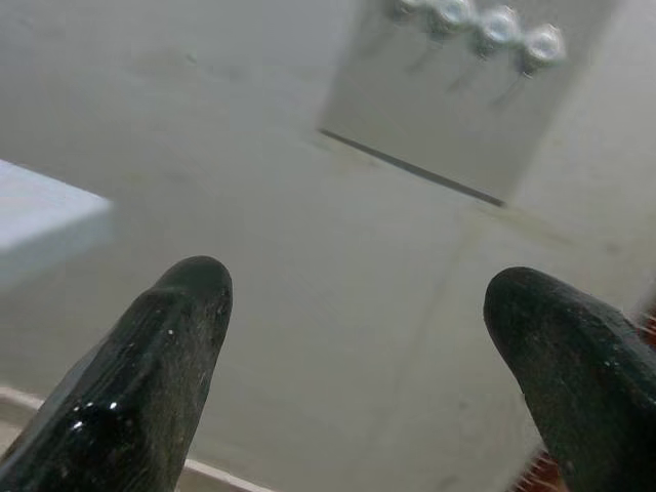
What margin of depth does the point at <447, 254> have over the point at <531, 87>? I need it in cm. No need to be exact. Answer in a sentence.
The point at <447, 254> is farther by 10 cm.
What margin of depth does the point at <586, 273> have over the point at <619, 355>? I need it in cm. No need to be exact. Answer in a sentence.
The point at <586, 273> is farther by 56 cm.
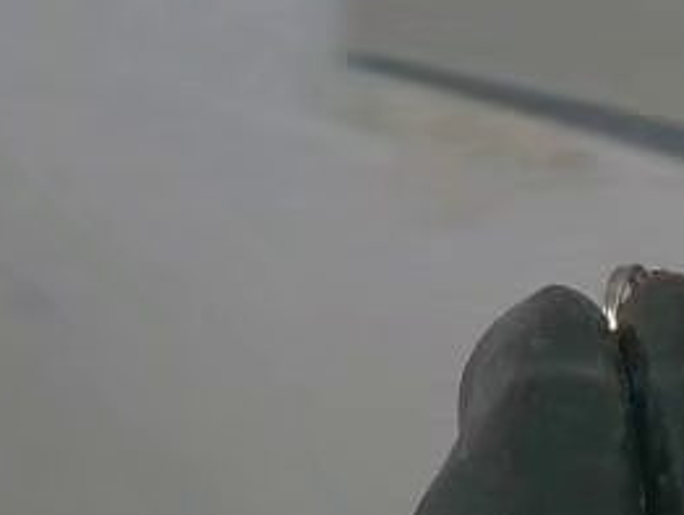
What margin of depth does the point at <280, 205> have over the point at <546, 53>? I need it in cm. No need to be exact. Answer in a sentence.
The point at <280, 205> is farther by 10 cm.
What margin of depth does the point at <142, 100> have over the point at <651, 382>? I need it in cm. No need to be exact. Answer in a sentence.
The point at <142, 100> is farther by 36 cm.
